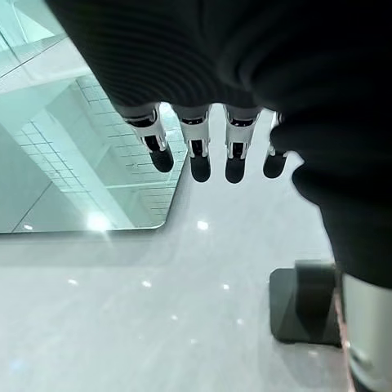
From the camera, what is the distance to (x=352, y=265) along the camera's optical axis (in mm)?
61

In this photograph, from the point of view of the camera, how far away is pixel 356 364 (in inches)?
3.37

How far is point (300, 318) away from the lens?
21.8 centimetres

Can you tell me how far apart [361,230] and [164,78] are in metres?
0.07

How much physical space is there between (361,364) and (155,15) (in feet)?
0.41

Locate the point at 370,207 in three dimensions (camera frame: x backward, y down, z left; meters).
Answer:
(-0.051, 0.002, -0.037)

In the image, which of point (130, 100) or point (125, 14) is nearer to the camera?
point (125, 14)

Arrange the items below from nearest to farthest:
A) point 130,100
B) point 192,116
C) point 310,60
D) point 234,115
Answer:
point 310,60, point 130,100, point 234,115, point 192,116

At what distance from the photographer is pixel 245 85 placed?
0.07m

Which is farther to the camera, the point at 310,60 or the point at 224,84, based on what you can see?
the point at 224,84

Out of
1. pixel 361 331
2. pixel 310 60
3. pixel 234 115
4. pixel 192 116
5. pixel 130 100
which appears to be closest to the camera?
pixel 310 60

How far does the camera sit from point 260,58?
0.177 feet

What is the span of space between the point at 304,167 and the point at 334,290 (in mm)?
181

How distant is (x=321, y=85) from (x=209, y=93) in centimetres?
4.6

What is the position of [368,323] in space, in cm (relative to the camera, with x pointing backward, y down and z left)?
(-6.4, 3.5, -4.7)

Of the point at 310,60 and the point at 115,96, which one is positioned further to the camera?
the point at 115,96

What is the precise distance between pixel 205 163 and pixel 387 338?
0.16 meters

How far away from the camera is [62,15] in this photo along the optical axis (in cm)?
7.0

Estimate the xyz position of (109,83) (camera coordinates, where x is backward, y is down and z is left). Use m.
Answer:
(-0.091, -0.037, 0.028)

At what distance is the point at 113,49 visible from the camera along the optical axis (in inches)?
2.98

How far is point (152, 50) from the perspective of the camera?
0.239 ft

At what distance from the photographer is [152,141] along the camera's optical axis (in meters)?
0.17
